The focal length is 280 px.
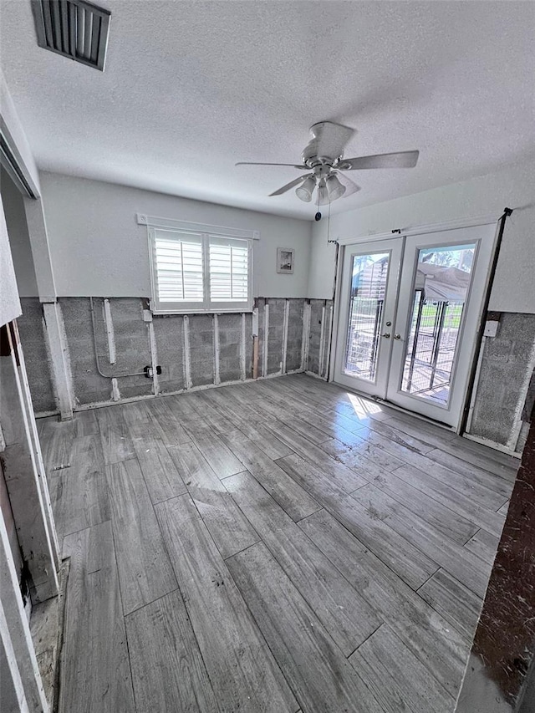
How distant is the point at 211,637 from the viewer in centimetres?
117

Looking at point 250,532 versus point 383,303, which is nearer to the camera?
point 250,532

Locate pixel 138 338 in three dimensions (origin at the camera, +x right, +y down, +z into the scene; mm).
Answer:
(-1566, -223, 3383)

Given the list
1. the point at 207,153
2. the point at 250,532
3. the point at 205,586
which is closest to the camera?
the point at 205,586

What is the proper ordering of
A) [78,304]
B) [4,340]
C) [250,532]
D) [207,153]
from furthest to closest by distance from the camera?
[78,304], [207,153], [250,532], [4,340]

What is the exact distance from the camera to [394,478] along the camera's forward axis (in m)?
2.18

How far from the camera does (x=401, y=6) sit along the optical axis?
1.06m

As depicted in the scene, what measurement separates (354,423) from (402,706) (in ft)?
7.18

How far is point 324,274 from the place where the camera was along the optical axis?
14.1 ft

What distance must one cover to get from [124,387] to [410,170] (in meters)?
3.73

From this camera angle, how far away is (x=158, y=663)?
42.7 inches

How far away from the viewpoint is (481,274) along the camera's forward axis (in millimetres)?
2617

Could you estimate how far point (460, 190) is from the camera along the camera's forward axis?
2.65 meters

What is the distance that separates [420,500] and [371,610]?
91cm

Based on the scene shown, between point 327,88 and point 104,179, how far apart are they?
2.45 m

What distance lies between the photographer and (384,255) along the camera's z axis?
348 cm

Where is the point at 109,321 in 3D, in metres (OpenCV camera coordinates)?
(-1.81, -0.40, 3.20)

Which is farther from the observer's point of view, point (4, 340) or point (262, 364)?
point (262, 364)

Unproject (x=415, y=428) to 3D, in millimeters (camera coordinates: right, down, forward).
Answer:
(1580, 770, 2988)

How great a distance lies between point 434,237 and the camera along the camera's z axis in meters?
2.93

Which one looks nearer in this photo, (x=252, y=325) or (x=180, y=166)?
(x=180, y=166)

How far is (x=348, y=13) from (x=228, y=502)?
2544 millimetres

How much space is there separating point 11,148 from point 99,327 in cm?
177
